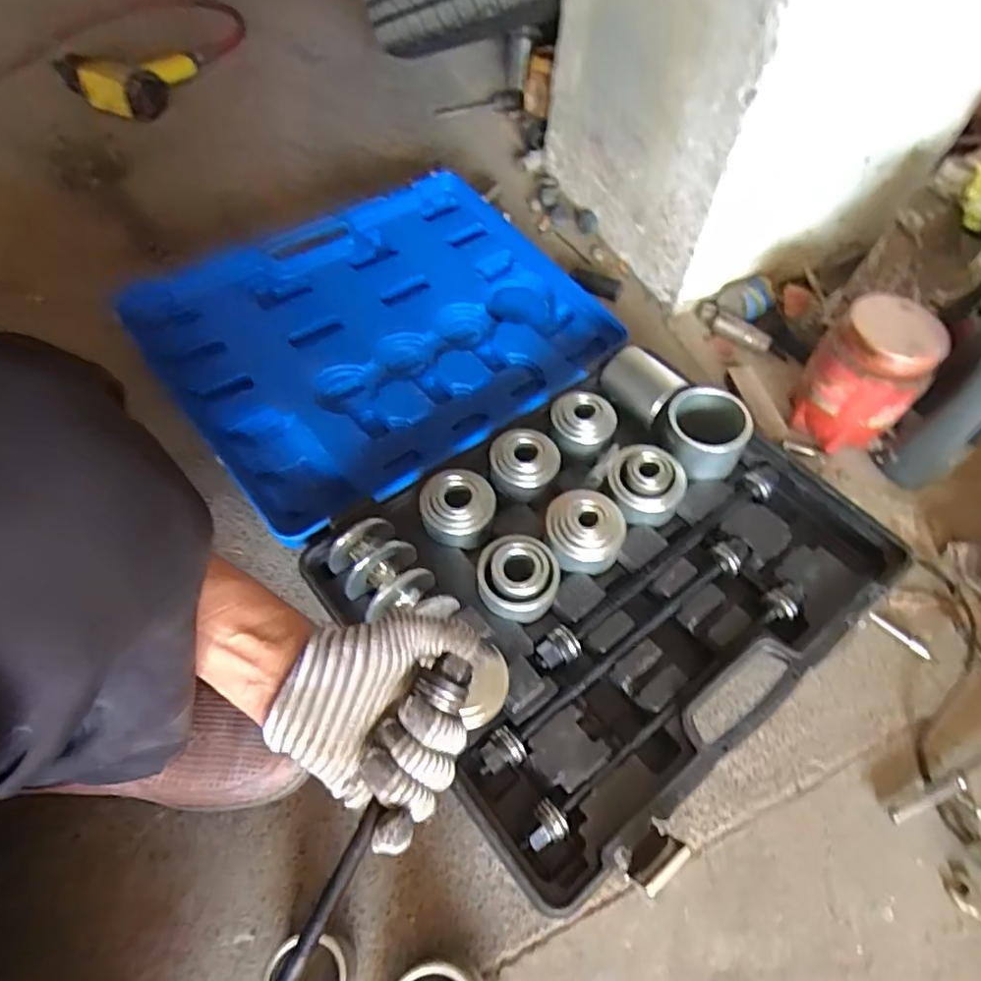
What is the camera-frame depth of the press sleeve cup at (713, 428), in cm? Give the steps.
Edge pixels: (707, 386), (707, 482)
Actual span across the line of sight: about 10.6 cm
Span in the image = 482 - 386 = 96 px
Focal length: about 610 px
Distance = focal length * actual span / span in the image = 610 * 10.6 / 96 = 67.4 cm
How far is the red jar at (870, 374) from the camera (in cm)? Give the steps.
Edge pixels: (923, 305), (810, 446)
Actual span across the line of sight: about 21.4 cm
Span in the image = sqrt((923 - 810)^2 + (446 - 305)^2) = 181 px
Distance = focal length * actual span / span in the image = 610 * 21.4 / 181 = 72.1 cm
